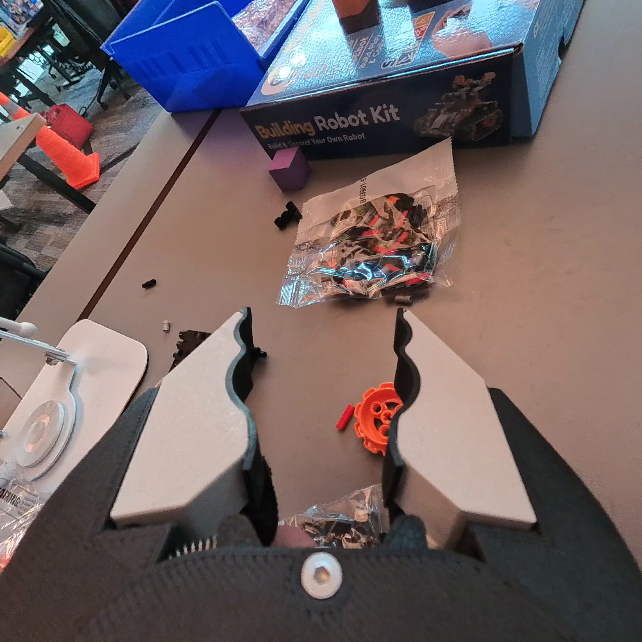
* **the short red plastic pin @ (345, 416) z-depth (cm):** 19
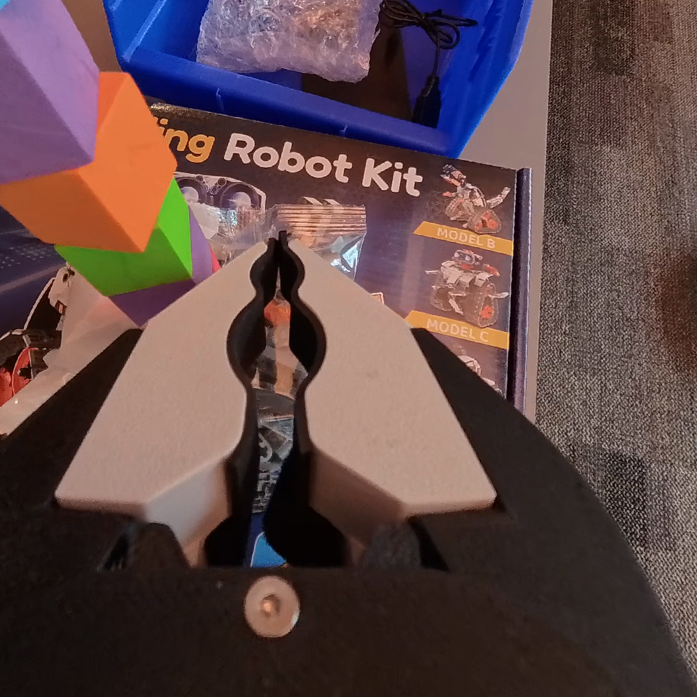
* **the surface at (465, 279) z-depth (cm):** 23
